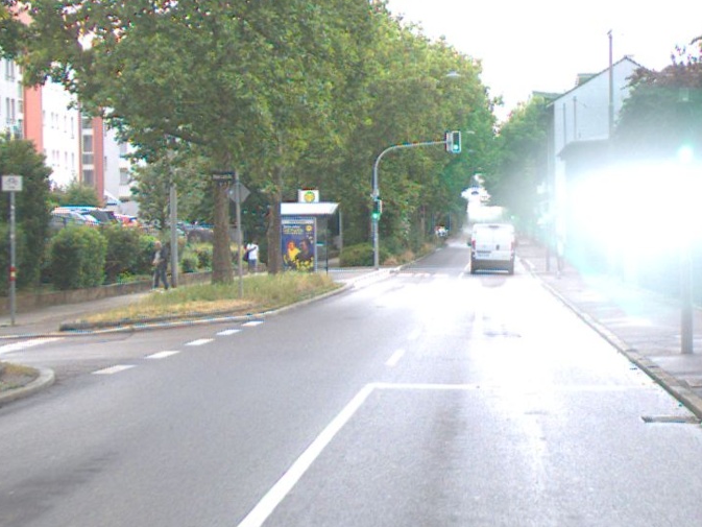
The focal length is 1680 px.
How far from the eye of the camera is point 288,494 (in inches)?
414

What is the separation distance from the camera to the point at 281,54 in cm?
3883

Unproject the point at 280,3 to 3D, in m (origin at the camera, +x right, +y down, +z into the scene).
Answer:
(-1.63, -5.74, 39.43)

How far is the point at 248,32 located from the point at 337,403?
2272 cm

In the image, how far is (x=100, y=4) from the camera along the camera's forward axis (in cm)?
3865

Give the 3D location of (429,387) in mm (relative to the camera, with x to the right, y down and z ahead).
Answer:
(856, 1287, 18367)

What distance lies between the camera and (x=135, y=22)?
3812 cm

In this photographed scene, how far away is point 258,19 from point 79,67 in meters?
4.56

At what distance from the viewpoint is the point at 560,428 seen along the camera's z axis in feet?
46.8

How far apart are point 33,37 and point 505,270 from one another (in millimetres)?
40515

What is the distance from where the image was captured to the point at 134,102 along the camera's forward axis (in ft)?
119

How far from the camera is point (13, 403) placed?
1660 centimetres

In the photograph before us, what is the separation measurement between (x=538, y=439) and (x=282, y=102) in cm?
2915

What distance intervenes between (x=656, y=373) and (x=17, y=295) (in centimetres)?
2565

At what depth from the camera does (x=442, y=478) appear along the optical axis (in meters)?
11.1

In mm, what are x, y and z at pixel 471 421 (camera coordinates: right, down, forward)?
(1057, 1310, 14677)

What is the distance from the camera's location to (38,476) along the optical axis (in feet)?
38.0
